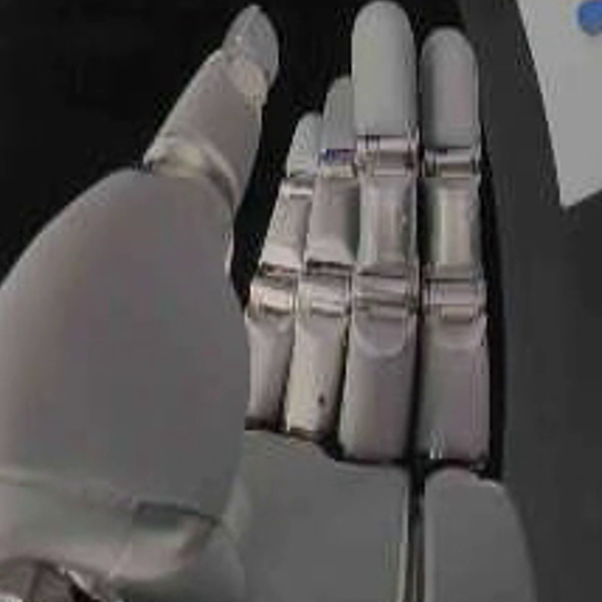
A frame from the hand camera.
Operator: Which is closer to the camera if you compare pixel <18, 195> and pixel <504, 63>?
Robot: pixel <504, 63>
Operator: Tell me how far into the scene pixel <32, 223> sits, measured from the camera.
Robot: 690 mm
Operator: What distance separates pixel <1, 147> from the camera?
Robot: 705 mm
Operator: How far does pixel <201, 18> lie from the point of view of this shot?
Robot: 678 mm
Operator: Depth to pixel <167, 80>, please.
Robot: 680 mm
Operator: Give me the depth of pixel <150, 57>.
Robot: 684 mm
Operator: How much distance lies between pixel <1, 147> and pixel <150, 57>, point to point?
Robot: 434 mm
